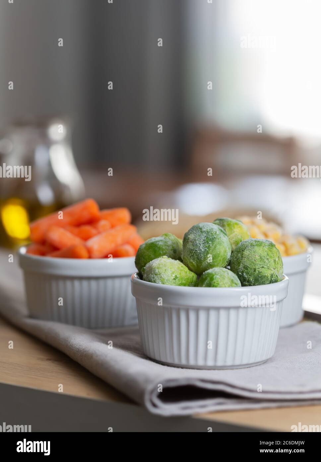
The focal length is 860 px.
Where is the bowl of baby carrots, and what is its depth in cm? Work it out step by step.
Position in the image: (82, 266)
Endpoints: (77, 325), (87, 199)
Size in the image = √((87 − 77)² + (325 − 199)²) = 126 px
True size ≈ 8.6 cm
Depth = focal length × true size / size in the image = 860 × 8.6 / 126 = 58.7 cm
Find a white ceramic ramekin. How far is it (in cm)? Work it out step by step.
Position in the image: (207, 324)
Endpoints: (138, 321), (278, 326)
Size in the image = √((278 − 138)² + (326 − 321)²) = 140 px
True size ≈ 8.0 cm
Depth = focal length × true size / size in the image = 860 × 8.0 / 140 = 49.1 cm
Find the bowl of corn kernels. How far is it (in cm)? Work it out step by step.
Position in the image: (291, 263)
Endpoints: (271, 221), (302, 317)
Size in the image = √((302 − 271)² + (317 − 221)²) = 101 px
True size ≈ 6.8 cm
Depth = focal length × true size / size in the image = 860 × 6.8 / 101 = 57.9 cm
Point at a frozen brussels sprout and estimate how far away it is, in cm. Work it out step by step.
Position in the image: (168, 272)
Endpoints: (143, 268), (197, 278)
Size in the image = √((197 − 143)² + (278 − 268)²) = 55 px
True size ≈ 3.2 cm
Depth = focal length × true size / size in the image = 860 × 3.2 / 55 = 50.0 cm
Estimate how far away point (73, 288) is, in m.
0.59
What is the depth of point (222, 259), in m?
0.50
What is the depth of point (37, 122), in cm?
80.8
